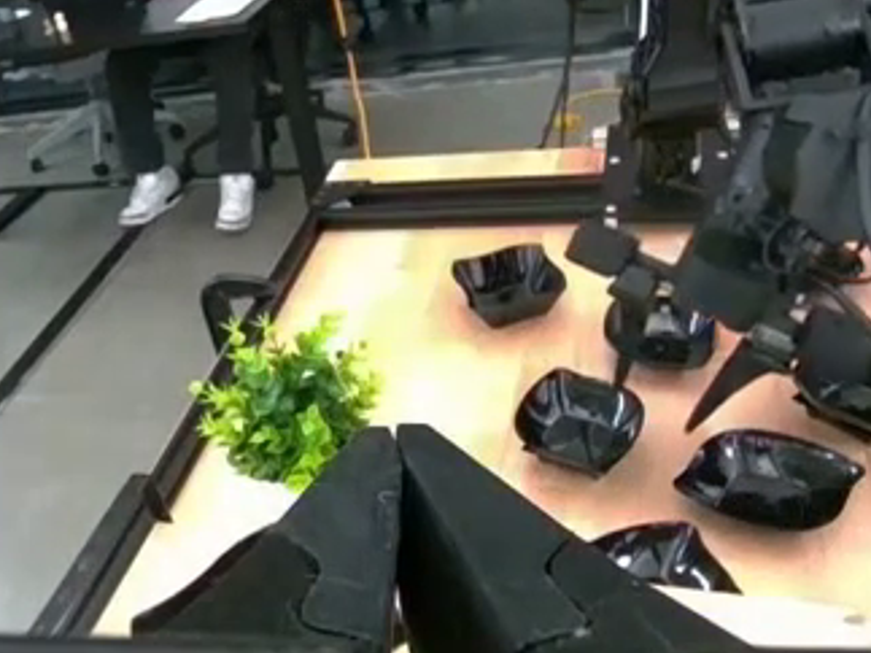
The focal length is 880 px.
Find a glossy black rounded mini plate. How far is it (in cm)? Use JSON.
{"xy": [583, 414], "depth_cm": 59.9}
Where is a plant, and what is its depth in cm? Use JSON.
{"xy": [289, 408], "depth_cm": 54.6}
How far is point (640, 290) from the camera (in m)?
0.56
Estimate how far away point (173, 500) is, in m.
0.67
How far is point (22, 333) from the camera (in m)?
2.37
